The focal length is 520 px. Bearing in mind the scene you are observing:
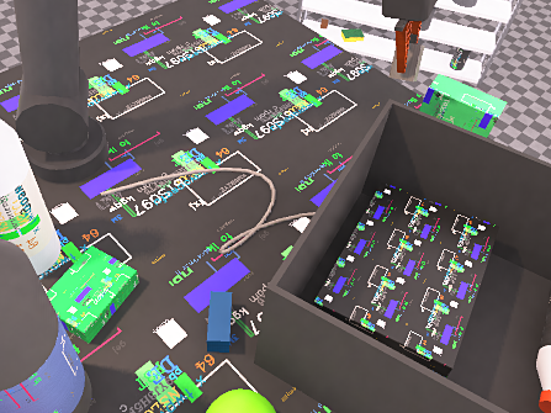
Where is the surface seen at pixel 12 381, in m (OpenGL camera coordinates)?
(-0.195, -0.130, -0.382)

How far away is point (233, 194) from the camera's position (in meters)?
0.723

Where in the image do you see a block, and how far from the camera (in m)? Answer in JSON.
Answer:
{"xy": [220, 322], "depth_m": 0.571}

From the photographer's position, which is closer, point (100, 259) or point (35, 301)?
point (35, 301)

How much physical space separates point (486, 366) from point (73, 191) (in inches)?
22.15

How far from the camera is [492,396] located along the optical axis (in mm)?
580

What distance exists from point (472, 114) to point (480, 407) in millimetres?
495

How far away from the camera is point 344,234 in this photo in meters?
0.694

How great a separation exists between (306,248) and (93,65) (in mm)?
571

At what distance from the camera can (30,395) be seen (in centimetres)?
41.1

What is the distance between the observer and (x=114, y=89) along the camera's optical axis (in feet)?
2.737

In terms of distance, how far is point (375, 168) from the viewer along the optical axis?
697mm

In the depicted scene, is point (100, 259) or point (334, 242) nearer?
point (100, 259)

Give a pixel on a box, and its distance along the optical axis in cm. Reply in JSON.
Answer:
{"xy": [411, 276], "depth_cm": 57.9}

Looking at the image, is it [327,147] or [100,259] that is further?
[327,147]

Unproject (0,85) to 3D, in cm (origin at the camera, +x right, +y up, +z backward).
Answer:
(-44.5, 19.6, -81.4)

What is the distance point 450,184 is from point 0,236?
20.75 inches

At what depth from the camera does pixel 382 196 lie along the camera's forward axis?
655 millimetres

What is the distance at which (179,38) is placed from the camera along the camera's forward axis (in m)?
0.937
